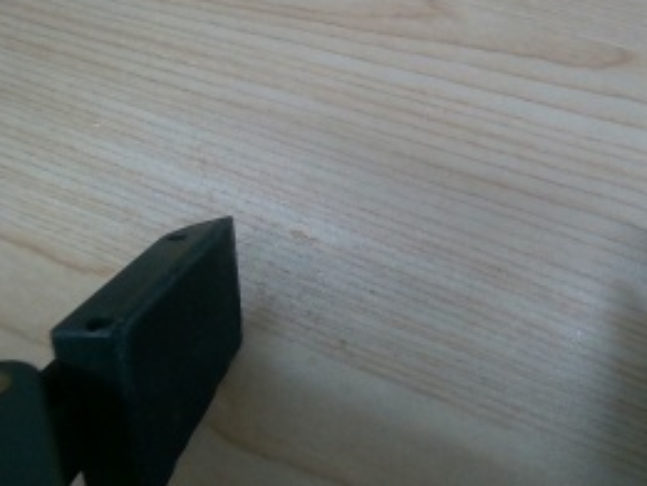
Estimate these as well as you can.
Next: the point at column 511, row 33 or the point at column 142, row 360, which is closer to the camera? -> The point at column 142, row 360.
Measured from the camera, is the point at column 482, row 43 farther than the point at column 229, row 432? -> Yes.
Quick one: depth of the point at column 333, row 296? -> About 4.2 inches.
